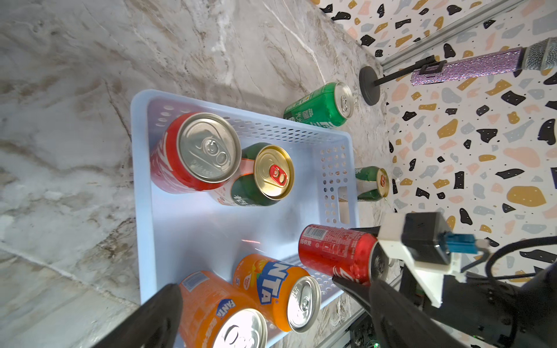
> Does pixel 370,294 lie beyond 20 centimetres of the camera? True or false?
false
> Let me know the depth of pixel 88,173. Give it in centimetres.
19.6 centimetres
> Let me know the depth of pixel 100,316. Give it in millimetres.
194 millimetres
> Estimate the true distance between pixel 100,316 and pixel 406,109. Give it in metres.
0.927 metres
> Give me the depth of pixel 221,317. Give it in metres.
0.163 metres
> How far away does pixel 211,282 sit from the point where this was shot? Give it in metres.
0.212 metres
